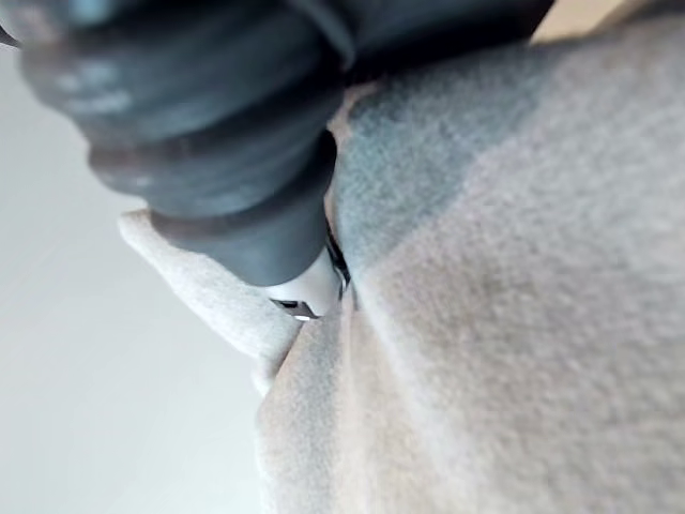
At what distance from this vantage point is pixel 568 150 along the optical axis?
0.201ft

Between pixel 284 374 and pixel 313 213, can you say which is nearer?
pixel 313 213

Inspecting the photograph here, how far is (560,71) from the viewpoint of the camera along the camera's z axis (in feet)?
0.202

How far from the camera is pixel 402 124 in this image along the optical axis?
0.080m

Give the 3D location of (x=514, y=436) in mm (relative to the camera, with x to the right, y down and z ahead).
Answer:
(33, 31, 59)

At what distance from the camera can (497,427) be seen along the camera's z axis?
0.061 metres

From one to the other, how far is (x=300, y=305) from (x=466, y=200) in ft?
0.178

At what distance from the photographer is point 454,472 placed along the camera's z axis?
67 millimetres

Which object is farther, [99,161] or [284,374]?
[284,374]

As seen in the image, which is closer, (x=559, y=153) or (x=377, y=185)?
(x=559, y=153)

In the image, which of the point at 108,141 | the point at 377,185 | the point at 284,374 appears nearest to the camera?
the point at 108,141

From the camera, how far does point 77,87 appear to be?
51mm

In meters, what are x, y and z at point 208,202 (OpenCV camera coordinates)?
(-0.026, -0.014, 0.068)

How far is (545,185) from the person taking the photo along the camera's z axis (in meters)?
0.064

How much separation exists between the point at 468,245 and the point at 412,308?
0.020 metres

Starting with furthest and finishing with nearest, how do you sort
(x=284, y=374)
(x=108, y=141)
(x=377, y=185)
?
(x=284, y=374)
(x=377, y=185)
(x=108, y=141)

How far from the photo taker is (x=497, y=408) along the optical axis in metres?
0.062

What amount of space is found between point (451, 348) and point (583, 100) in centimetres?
5.5

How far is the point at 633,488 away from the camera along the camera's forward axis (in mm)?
45

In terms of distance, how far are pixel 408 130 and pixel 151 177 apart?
0.191 ft

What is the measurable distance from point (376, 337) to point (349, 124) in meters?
0.058

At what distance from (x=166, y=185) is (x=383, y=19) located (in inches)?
2.06

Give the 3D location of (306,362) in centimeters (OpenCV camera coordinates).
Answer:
(-0.9, 3.2, 11.0)
